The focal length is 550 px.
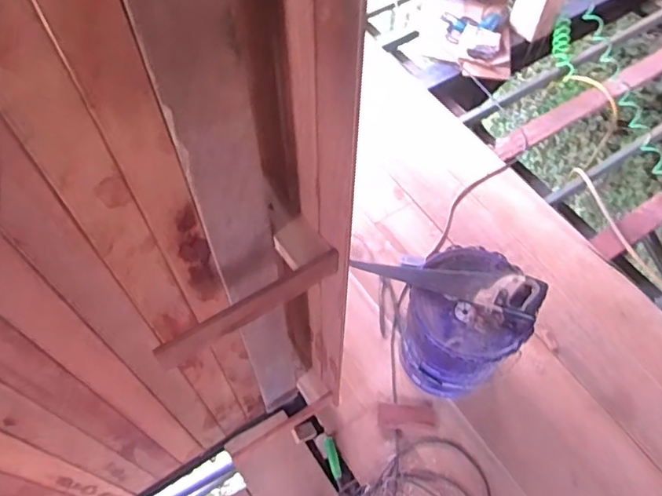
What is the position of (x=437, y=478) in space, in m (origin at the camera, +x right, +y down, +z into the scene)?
(0.270, 0.588, 1.399)

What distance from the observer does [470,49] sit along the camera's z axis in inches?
88.28

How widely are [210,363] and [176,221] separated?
461mm

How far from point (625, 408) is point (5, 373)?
153.1 cm

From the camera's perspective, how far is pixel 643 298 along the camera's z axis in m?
1.588

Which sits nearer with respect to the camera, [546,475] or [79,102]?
[79,102]

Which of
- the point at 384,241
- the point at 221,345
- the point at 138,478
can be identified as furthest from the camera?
the point at 384,241

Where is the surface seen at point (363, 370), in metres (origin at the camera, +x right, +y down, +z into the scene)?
(0.095, 0.351, 1.577)

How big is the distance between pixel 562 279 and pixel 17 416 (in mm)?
1531

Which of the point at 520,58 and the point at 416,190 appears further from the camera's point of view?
the point at 520,58

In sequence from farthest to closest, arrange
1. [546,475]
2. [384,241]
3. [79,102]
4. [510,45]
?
1. [510,45]
2. [384,241]
3. [546,475]
4. [79,102]

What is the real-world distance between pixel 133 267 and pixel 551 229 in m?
1.505

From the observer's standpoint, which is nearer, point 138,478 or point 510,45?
point 138,478

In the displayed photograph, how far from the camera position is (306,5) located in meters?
0.537

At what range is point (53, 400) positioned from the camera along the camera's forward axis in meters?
0.844

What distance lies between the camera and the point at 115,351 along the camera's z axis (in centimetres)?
84.7

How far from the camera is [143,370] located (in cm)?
94.4

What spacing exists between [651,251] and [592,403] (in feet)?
2.328

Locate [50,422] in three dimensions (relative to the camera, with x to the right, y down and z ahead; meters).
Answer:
(-0.455, 0.284, 0.891)

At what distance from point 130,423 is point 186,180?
2.066 feet

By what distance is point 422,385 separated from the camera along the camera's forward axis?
1.519 meters

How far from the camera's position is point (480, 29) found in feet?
7.331

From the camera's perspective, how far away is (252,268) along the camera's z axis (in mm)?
884
